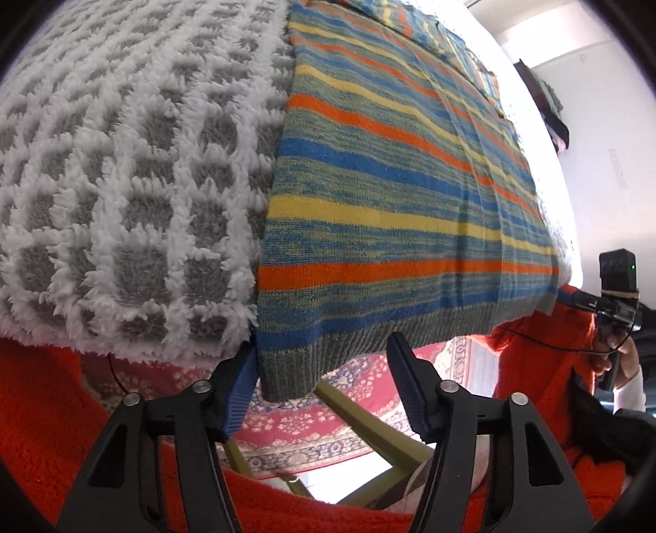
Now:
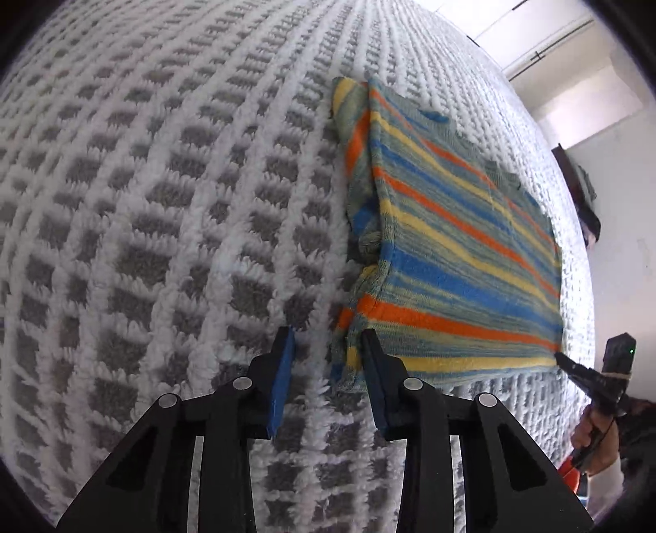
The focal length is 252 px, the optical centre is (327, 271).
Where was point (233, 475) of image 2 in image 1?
on the gripper
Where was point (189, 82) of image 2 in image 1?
out of view
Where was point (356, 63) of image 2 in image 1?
out of view
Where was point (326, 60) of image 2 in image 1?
out of view
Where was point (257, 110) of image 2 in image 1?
out of view
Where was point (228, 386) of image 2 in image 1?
on the gripper
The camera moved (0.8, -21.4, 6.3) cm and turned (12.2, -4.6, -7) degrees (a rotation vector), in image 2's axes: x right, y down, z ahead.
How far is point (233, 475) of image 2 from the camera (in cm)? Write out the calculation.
Same point in image 1: it moves with the camera, so can't triangulate
Depth by eye ≈ 3.8 cm
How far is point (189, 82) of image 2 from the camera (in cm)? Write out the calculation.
Same point in image 1: out of view, so can't triangulate
Depth by eye ≈ 10.6 cm
